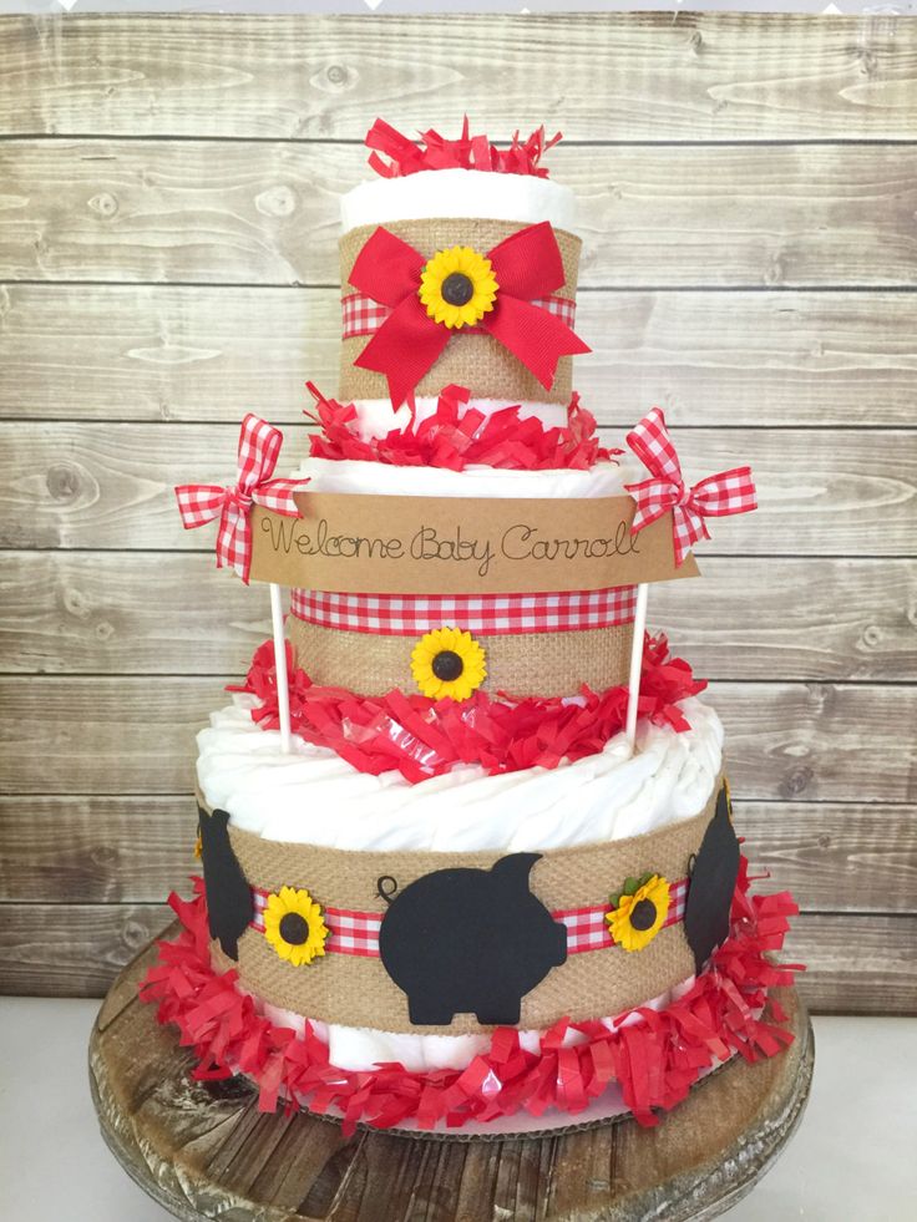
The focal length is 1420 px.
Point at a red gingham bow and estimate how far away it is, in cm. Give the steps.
Position in the image: (242, 496)
Edge pixels: (217, 567), (275, 429)
Size in pixels = √((275 - 217)² + (567 - 429)²) = 150 px
Physical size ≈ 6.6 cm
Distance from the camera = focal length · physical size / size in pixels = 1420 · 6.6 / 150 = 62.5 cm
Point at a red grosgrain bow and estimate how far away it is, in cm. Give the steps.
Position in the image: (505, 323)
Edge pixels: (355, 288), (562, 283)
Size in pixels = √((562 - 355)² + (288 - 283)²) = 207 px
Physical size ≈ 9.1 cm
Distance from the camera = focal length · physical size / size in pixels = 1420 · 9.1 / 207 = 62.4 cm
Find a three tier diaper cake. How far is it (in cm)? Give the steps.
Position in the image: (464, 710)
Edge pixels: (449, 142), (479, 1129)
Size in pixels = √((479 - 449)² + (1129 - 142)²) = 987 px
Physical size ≈ 43.3 cm
Distance from the camera = focal length · physical size / size in pixels = 1420 · 43.3 / 987 = 62.3 cm
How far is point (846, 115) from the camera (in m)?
0.83
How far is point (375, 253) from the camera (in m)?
0.63
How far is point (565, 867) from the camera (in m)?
0.60
